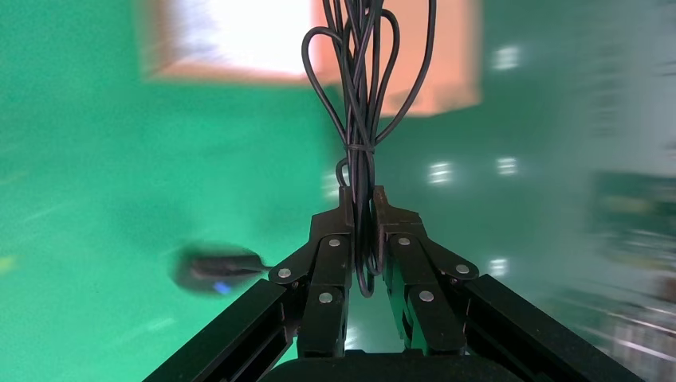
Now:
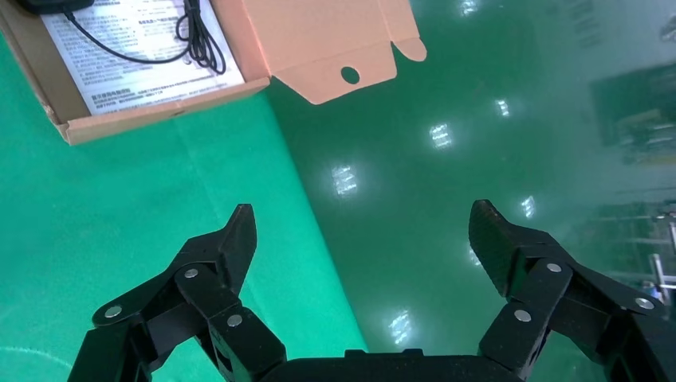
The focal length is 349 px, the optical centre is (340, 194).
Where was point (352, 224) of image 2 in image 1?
hidden
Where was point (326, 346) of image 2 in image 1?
hidden
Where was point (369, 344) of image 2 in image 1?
hidden
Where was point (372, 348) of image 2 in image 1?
hidden
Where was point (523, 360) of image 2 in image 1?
on the gripper
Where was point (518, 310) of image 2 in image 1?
on the gripper
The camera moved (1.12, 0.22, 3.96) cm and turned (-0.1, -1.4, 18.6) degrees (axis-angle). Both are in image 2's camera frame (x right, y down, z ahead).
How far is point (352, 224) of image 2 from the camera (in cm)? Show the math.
Match in image 1: hidden, so can't triangulate
Depth by eye ≈ 44.4 cm
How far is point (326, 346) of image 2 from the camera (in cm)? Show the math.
Match in image 1: hidden, so can't triangulate
Depth by eye ≈ 40.8 cm
